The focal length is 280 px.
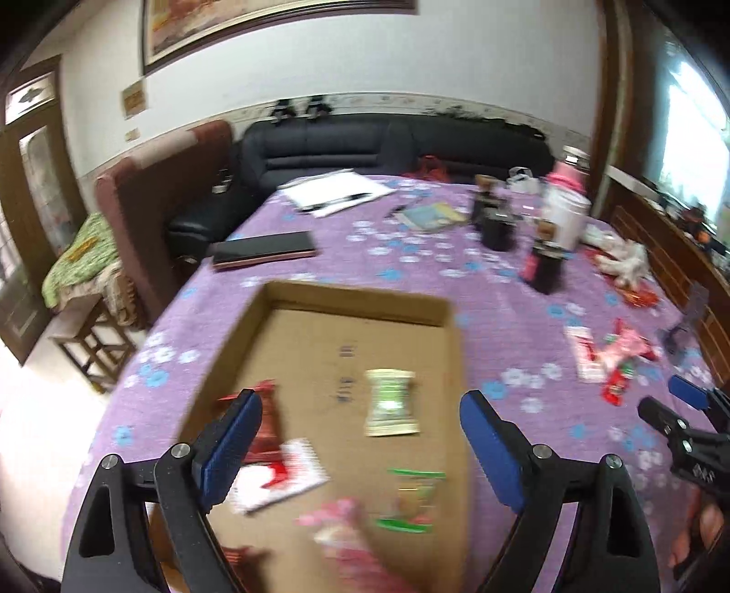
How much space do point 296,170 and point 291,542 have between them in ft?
4.945

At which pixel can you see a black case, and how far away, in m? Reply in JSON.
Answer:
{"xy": [265, 251], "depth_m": 0.378}

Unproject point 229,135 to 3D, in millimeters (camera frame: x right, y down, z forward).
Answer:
(-814, -1110, 1341)

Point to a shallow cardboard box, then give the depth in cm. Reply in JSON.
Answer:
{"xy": [356, 297], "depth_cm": 28.4}

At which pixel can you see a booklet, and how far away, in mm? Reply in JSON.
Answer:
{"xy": [431, 217], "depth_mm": 466}

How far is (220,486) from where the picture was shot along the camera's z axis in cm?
6.5

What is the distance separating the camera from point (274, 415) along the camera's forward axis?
0.215 m

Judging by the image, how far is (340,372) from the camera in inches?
9.87

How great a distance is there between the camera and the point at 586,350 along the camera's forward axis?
9.77 inches

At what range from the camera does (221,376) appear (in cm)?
22.3

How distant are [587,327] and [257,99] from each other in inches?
74.76

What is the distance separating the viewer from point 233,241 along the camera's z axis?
0.394 meters

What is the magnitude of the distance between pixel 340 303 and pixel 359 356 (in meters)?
0.061

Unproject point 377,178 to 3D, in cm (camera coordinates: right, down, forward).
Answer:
(4.0, -32.5, 61.3)

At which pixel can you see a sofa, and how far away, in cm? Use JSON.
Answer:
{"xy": [388, 142], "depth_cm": 120.3}

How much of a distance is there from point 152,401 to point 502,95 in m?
1.910

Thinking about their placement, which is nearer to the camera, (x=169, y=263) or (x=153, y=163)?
(x=153, y=163)

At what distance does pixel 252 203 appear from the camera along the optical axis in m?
1.341

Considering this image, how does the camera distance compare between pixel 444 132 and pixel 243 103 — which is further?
pixel 243 103

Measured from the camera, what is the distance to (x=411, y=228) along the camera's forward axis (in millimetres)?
448
